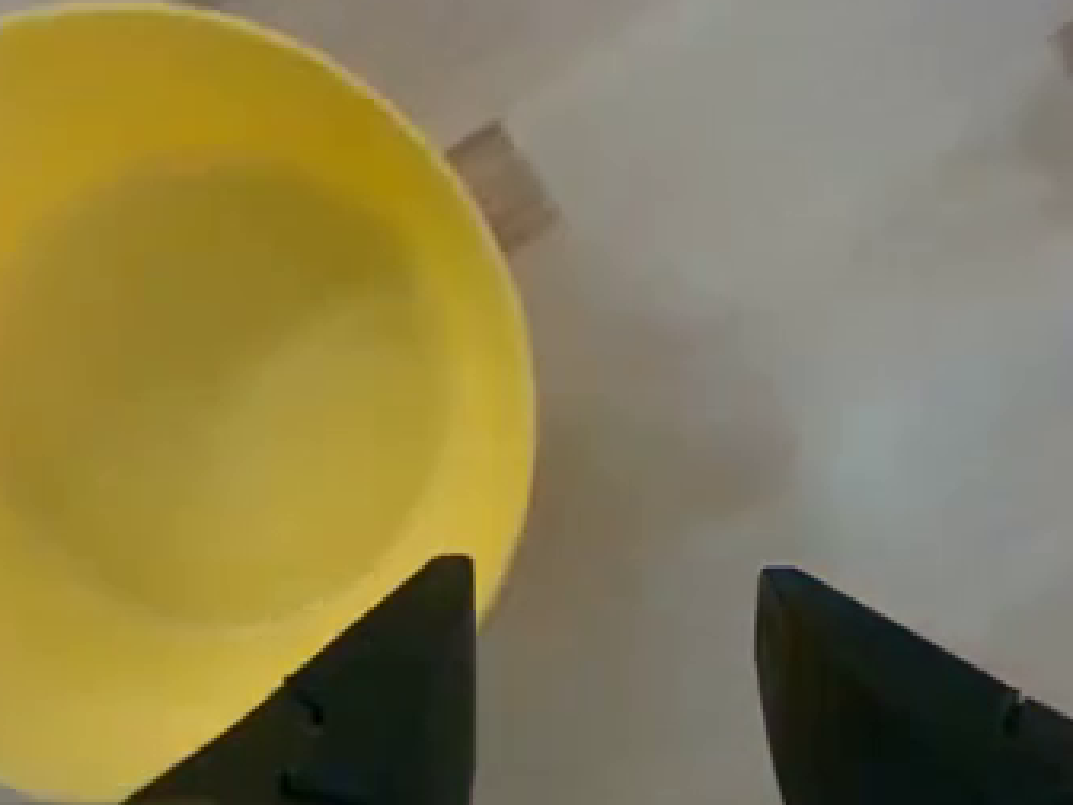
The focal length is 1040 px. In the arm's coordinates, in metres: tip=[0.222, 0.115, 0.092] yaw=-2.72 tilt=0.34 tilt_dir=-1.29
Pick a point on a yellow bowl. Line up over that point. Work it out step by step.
Yellow bowl: pixel (126, 381)
Where the gripper would land: (563, 516)
Error right in the image ≈ -0.087 m
Error up in the image ≈ 0.027 m
Image right, in the arm's axes = (cos(yaw), sin(yaw)) = (cos(-2.72), sin(-2.72)) = (-0.912, -0.409)
Image up, in the arm's axes = (-sin(yaw), cos(yaw)) = (0.409, -0.912)
Move = error right * image right + error up * image up = -0.087 * (-0.912, -0.409) + 0.027 * (0.409, -0.912) = (0.090, 0.011) m
Target = tip + move = (0.222, 0.115) + (0.090, 0.011) = (0.312, 0.126) m
Distance to move = sqrt(0.090^2 + 0.011^2) = 0.091 m
Lined up before moving (within 0.02 m)? 0.091 >= 0.02, so no
